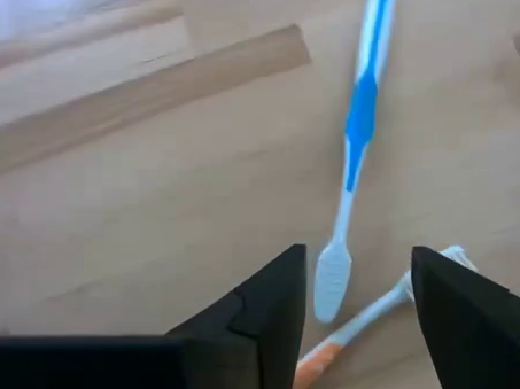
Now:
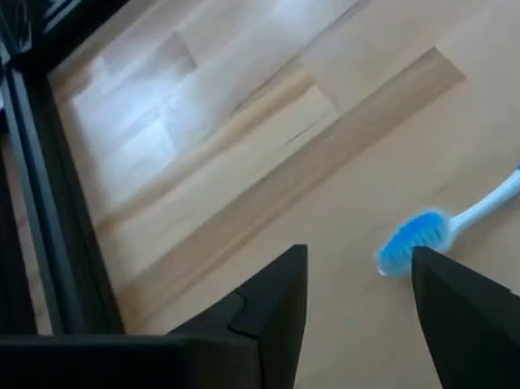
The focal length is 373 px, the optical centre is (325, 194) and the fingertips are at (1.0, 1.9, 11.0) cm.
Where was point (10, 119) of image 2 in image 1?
out of view
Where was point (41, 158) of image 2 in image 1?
out of view
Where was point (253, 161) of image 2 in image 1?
[101, 69]
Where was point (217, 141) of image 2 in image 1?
[65, 35]
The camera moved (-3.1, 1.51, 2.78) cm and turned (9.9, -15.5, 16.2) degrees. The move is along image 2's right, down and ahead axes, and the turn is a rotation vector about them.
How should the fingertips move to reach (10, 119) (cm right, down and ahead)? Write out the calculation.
Match in image 1: out of view, so can't triangulate
Estimated depth: about 23.4 cm
Right of the camera: about -20.1 cm
Down from the camera: about -4.8 cm
From the fingertips = (right, down, depth) - fingertips = (-20.1, -4.8, 23.4) - (1.0, 1.9, 11.0) = (-21.1, -6.7, 12.4) cm
Is that point where the fingertips would close? no
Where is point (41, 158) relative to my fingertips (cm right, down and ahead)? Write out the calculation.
Match in image 1: out of view, so can't triangulate
Estimated depth: about 21.5 cm
Right of the camera: about -16.6 cm
Down from the camera: about -2.1 cm
From the fingertips = (right, down, depth) - fingertips = (-16.6, -2.1, 21.5) - (1.0, 1.9, 11.0) = (-17.6, -4.0, 10.5) cm
Is that point where the fingertips would close? no
